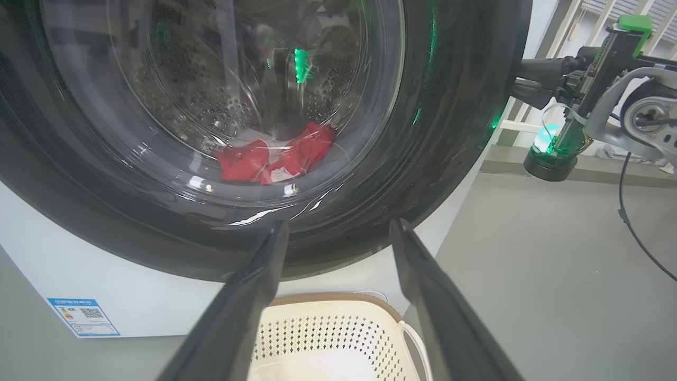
- whether pixel 527,207 is farther from the viewer than the washing machine door at 449,133
Format: JSON
- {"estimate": true}
- Between the blue label sticker at 85,315 and the low ledge at 608,177, how far is it, in centimeters? Format: JSON
- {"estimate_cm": 220}
- Which one is more distant from the lens: the low ledge at 608,177 or the blue label sticker at 85,315? Format: JSON
- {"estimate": "low ledge"}
- How far is pixel 582,215 located from the washing machine door at 449,133, in centimeters? Format: JSON
- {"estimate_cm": 131}
